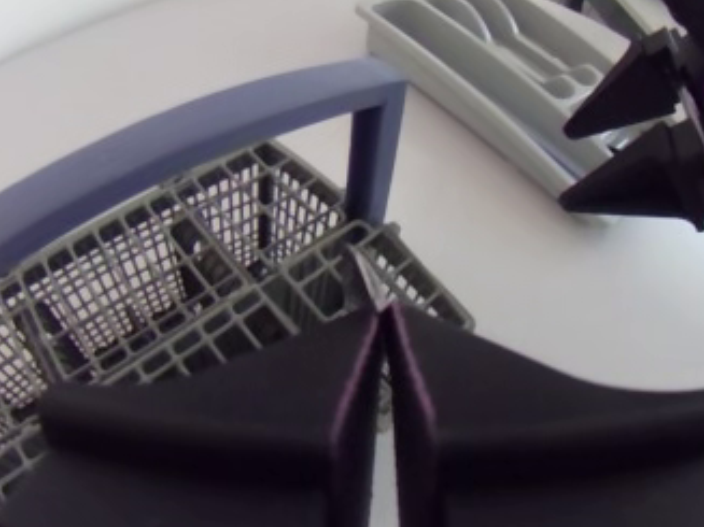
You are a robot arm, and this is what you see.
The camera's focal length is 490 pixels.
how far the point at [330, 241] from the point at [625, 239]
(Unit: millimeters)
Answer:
336 mm
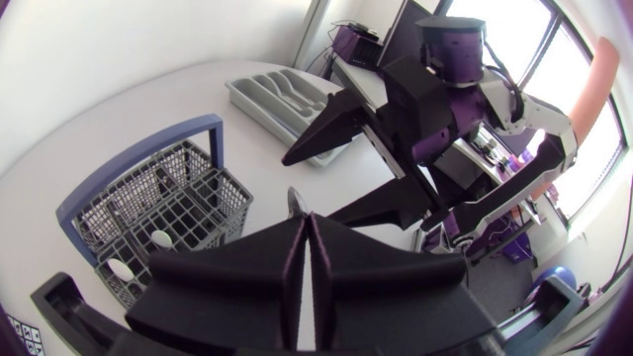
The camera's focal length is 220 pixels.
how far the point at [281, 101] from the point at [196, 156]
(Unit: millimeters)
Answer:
350 mm
